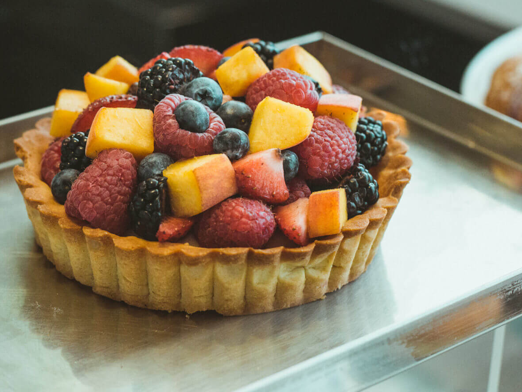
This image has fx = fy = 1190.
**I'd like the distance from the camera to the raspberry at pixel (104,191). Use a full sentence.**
Seen from the camera, the raspberry at pixel (104,191) lies at a depth of 0.475m.

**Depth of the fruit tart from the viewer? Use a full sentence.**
The fruit tart lies at roughly 0.472m from the camera.

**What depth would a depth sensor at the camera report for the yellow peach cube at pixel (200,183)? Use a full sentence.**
The range from the camera to the yellow peach cube at pixel (200,183) is 0.469m.

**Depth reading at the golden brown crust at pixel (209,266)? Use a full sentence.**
The golden brown crust at pixel (209,266) is at a depth of 0.474m.

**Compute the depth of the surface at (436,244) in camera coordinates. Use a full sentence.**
The distance between the camera and the surface at (436,244) comes out to 0.516m.

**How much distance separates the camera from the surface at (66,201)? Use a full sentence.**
From the lens, the surface at (66,201) is about 0.491m away.

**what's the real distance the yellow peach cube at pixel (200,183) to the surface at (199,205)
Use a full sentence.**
A straight line from the yellow peach cube at pixel (200,183) to the surface at (199,205) would be 0.010m long.

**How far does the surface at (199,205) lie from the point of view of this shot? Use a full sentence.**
The distance between the lens and the surface at (199,205) is 0.474m.

